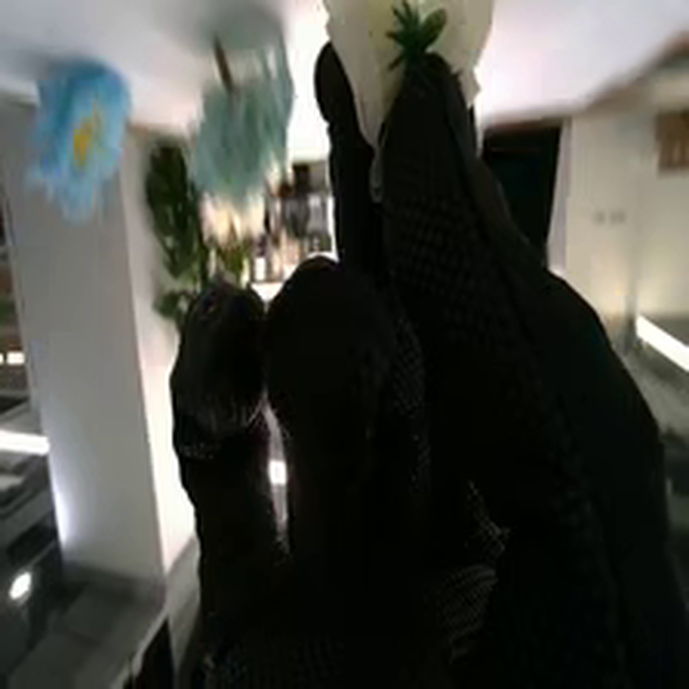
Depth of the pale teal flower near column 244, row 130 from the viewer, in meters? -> 0.122
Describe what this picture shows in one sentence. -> A dark, textured gripper or gloved hand fills much of the view, holding something pale with a small green sprig on it, while a blue flower with a yellow center, a blurry pale teal flower-like shape and some green leaves appear in a softly lit indoor space with white walls and pillars.
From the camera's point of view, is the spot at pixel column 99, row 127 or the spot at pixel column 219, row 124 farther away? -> spot at pixel column 99, row 127
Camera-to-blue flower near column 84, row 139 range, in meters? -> 0.141
